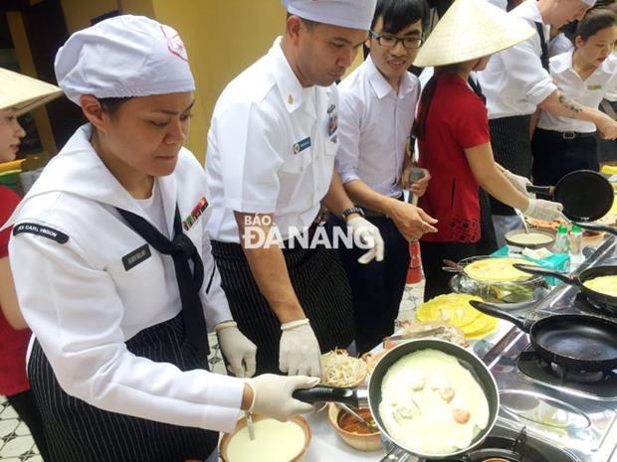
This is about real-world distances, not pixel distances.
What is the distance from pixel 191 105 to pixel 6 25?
18.6 ft

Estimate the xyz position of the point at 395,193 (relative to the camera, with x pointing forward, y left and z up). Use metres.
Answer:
(2.18, -0.40, 0.17)

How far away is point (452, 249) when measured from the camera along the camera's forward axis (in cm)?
210

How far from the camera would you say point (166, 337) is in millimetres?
1121

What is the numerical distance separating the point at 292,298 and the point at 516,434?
67 cm

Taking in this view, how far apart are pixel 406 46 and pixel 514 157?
1.30 m

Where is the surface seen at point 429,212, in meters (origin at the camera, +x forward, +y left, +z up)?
(2.11, -0.54, 0.08)

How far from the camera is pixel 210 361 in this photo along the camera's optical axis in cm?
293

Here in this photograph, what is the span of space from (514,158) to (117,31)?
2.50 metres

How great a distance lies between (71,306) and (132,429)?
0.36 meters

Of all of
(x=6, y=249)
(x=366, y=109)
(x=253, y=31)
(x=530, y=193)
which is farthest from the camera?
(x=253, y=31)

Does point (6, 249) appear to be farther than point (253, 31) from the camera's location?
No

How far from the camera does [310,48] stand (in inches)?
53.9

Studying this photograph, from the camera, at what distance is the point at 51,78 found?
5.18m

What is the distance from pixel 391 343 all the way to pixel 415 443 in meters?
0.45

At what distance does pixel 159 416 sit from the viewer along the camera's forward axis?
37.4 inches

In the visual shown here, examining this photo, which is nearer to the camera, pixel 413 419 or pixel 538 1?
pixel 413 419

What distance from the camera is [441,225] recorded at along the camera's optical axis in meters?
2.08

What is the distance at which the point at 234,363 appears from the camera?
1320mm

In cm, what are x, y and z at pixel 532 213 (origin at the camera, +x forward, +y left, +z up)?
(199, -94, 7)

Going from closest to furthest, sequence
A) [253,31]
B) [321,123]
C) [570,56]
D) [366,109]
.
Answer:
[321,123]
[366,109]
[570,56]
[253,31]

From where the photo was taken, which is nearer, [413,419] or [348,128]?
[413,419]

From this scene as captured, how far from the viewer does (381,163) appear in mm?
2104
